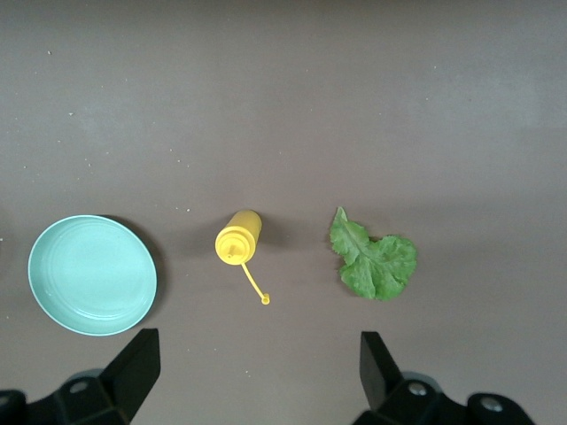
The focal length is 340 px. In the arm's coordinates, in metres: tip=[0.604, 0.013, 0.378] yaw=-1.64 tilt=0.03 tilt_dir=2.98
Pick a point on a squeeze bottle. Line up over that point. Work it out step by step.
Squeeze bottle: at (239, 239)
Spot straight below the gripper: (277, 216)
Error right in the image ≈ -0.041 m
Error up in the image ≈ -0.003 m
Image right, in the arm's axes = (cos(yaw), sin(yaw)) = (cos(-1.64), sin(-1.64)) = (-0.069, -0.998)
Image up, in the arm's axes = (-sin(yaw), cos(yaw)) = (0.998, -0.069)
Move = error right × image right + error up × image up = -0.041 × (-0.069, -0.998) + (-0.003) × (0.998, -0.069) = (0.000, 0.041) m
New position = tip + move = (0.604, 0.013) + (0.000, 0.041) = (0.604, 0.054) m
Length of the move = √(0.000² + 0.041²) = 0.041 m
Lined up before the move (within 0.02 m)? 0.041 ≥ 0.02, so no
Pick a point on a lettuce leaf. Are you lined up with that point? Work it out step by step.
Lettuce leaf: at (372, 262)
Spot straight below the gripper: (277, 216)
Error right in the image ≈ 0.151 m
Error up in the image ≈ -0.076 m
Image right, in the arm's axes = (cos(yaw), sin(yaw)) = (cos(-1.64), sin(-1.64)) = (-0.069, -0.998)
Image up, in the arm's axes = (-sin(yaw), cos(yaw)) = (0.998, -0.069)
Move = error right × image right + error up × image up = 0.151 × (-0.069, -0.998) + (-0.076) × (0.998, -0.069) = (-0.086, -0.145) m
New position = tip + move = (0.604, 0.013) + (-0.086, -0.145) = (0.518, -0.132) m
Length of the move = √((-0.086)² + (-0.145)²) = 0.169 m
Lined up (within 0.02 m)? 0.169 ≥ 0.02, so no
